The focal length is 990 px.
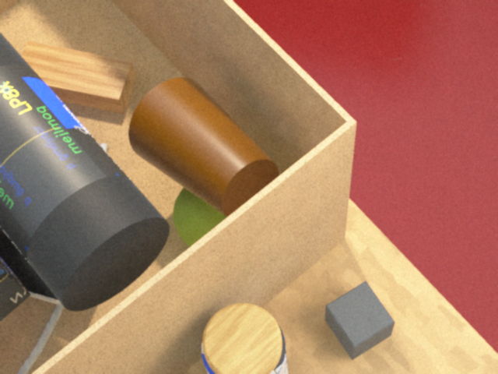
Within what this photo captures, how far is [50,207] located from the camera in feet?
2.079

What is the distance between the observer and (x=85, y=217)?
0.627m

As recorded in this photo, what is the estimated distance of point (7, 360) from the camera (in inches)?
32.91

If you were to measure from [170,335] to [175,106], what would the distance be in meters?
0.181

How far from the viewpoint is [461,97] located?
1.753 metres

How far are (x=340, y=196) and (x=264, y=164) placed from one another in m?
0.066

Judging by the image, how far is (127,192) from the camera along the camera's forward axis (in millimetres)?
649

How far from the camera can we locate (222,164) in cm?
74.5

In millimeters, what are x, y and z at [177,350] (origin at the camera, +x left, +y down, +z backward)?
(56, 126, -766)

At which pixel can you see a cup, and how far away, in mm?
[199, 145], 759 mm

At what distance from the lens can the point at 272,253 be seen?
75.3cm

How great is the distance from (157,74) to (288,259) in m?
0.250

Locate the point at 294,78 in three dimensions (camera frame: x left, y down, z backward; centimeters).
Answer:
(-3.2, -7.6, -69.6)

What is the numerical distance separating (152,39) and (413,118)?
88.2 cm

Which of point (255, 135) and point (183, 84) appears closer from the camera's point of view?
point (183, 84)

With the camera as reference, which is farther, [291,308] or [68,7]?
[68,7]

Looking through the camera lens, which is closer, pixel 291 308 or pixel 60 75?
pixel 291 308

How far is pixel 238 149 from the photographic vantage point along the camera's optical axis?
2.460 feet

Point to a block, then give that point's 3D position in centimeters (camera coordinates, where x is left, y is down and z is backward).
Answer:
(359,320), at (-8.8, 10.7, -79.3)
